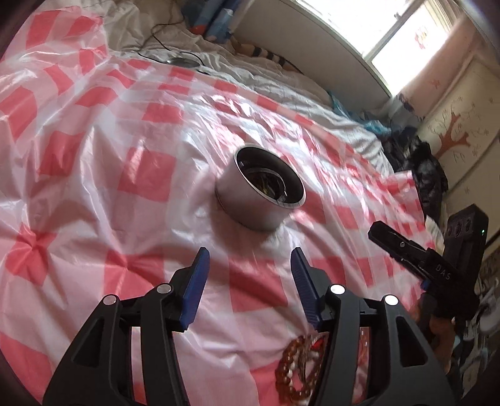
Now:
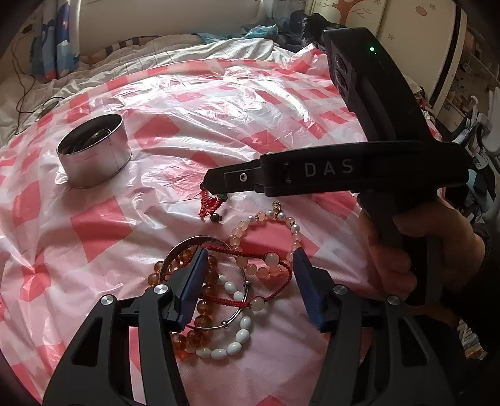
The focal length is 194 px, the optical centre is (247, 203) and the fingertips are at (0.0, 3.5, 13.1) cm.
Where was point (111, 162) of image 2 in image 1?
[277, 220]
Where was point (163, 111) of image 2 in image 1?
[316, 190]
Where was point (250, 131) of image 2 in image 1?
[361, 254]
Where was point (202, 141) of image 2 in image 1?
[337, 245]
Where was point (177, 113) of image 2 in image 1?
[326, 202]
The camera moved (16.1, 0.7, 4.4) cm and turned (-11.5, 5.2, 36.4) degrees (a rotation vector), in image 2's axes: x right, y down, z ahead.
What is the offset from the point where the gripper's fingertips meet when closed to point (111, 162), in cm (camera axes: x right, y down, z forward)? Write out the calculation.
Same point in image 1: (277, 220)
Lens distortion: too large to triangulate
Depth by eye ≈ 17.2 cm
Right of the camera ≈ -15.2 cm
Down from the camera ≈ -4.6 cm
Offset = (right, down, depth) - fingertips = (-15.2, -4.6, 17.2) - (0.0, 3.5, 13.1) = (-15.2, -8.1, 4.1) cm
Between the fingers? no
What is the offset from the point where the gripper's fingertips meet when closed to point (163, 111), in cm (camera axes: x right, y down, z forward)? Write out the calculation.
Same point in image 1: (316, 190)
Lens distortion: too large to triangulate
Depth by eye ≈ 25.2 cm
Right of the camera ≈ -12.8 cm
Down from the camera ≈ -14.1 cm
Offset = (right, down, depth) - fingertips = (-12.8, -14.1, 25.2) - (0.0, 3.5, 13.1) = (-12.8, -17.6, 12.1) cm
Between the fingers? no
